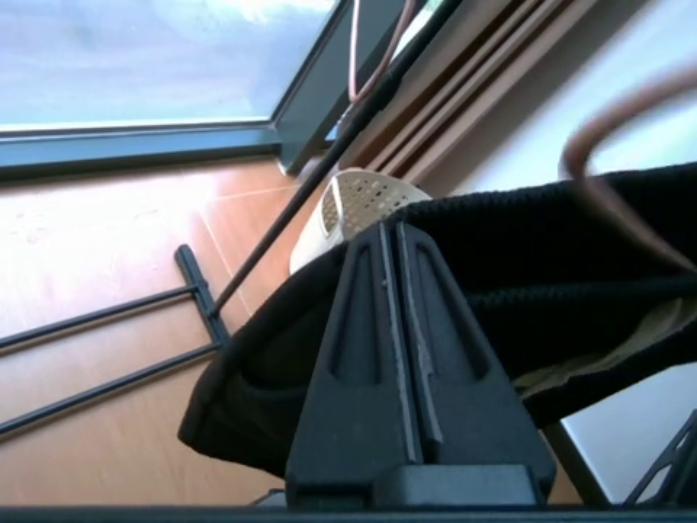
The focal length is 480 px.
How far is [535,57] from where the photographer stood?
1.258m

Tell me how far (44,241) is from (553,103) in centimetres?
135.8

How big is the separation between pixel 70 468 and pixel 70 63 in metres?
0.841

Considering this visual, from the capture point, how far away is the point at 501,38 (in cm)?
125.9

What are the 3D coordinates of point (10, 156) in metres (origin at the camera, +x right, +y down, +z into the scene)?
(-0.750, -0.234, 1.056)

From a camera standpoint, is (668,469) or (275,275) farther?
(275,275)

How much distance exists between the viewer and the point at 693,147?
1.122 meters

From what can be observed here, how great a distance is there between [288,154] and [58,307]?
803 mm

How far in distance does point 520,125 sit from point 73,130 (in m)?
1.232

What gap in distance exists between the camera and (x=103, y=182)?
1172 millimetres

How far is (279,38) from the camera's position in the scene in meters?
1.255

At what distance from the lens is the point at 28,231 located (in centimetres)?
102.7

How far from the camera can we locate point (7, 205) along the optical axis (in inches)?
40.54

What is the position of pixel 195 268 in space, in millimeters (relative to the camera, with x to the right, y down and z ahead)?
(-375, 16, 1168)

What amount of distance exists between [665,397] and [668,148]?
0.653 m

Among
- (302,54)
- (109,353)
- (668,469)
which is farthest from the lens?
(302,54)

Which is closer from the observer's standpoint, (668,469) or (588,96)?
(668,469)

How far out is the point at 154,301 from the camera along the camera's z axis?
1.089m

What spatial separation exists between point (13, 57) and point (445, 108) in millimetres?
1064

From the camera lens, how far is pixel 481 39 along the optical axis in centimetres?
129.0

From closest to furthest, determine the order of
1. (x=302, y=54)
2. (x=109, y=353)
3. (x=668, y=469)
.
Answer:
1. (x=668, y=469)
2. (x=109, y=353)
3. (x=302, y=54)

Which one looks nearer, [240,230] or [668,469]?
[668,469]

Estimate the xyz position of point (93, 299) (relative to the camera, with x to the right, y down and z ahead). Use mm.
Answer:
(-552, 83, 1030)
